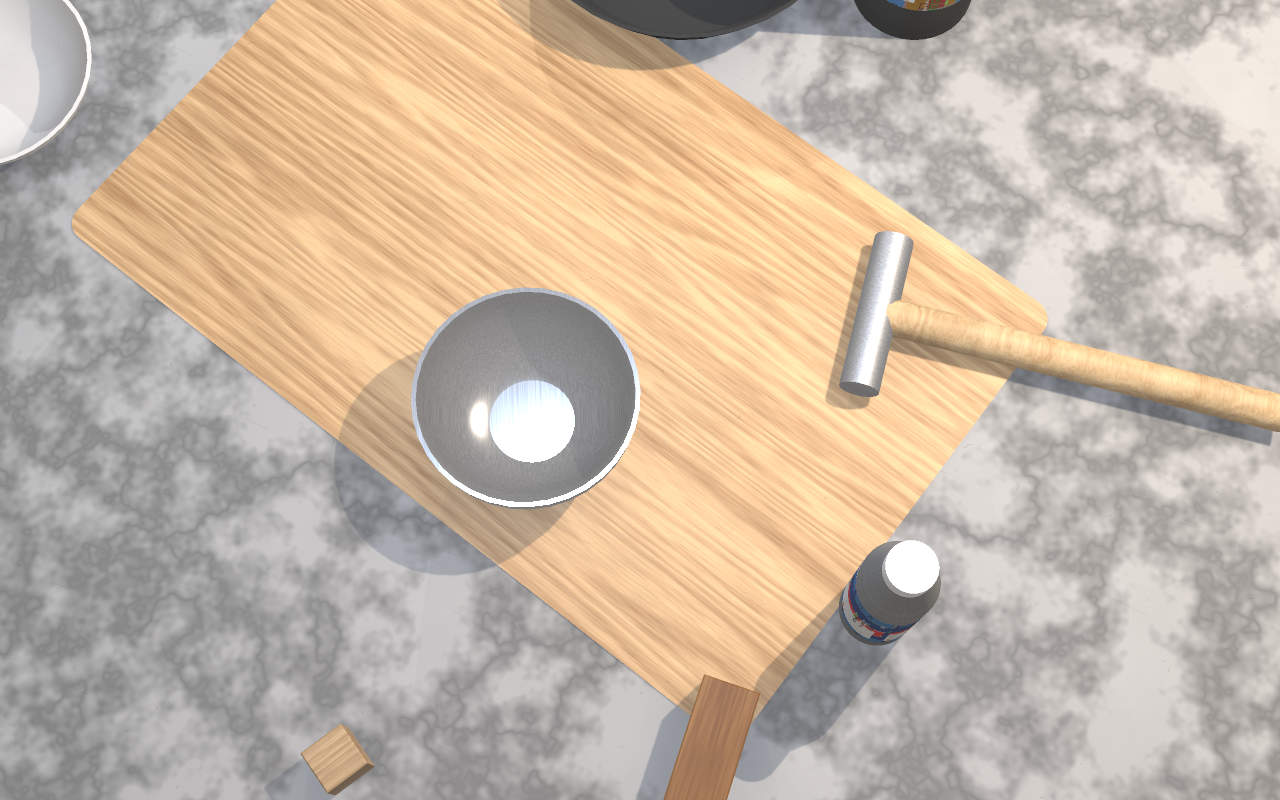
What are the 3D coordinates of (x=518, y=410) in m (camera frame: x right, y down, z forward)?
(-0.081, 0.007, 1.052)

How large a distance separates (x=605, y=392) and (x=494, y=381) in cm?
7.6

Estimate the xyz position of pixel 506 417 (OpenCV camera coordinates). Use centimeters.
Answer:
(-8.9, 1.2, 105.1)

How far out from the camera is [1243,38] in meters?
1.137

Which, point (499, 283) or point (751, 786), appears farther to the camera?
point (499, 283)

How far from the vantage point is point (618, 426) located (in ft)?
3.360

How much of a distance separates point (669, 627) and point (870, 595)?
15.7 centimetres

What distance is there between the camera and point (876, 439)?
1.050 m

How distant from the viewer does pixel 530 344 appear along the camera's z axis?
105.3 centimetres

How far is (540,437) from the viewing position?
1.047 metres

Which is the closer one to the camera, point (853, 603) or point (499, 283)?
point (853, 603)

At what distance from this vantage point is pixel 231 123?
1.118 meters

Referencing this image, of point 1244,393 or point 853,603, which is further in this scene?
point 1244,393

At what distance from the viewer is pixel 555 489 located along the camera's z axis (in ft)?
3.345

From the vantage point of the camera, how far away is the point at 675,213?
1.097 m

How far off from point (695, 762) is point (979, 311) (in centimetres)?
36.3

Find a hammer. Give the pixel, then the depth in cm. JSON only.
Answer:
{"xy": [1023, 350], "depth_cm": 104.2}

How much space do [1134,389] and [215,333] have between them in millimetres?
614

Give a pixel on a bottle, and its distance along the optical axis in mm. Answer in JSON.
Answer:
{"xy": [890, 592], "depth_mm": 896}
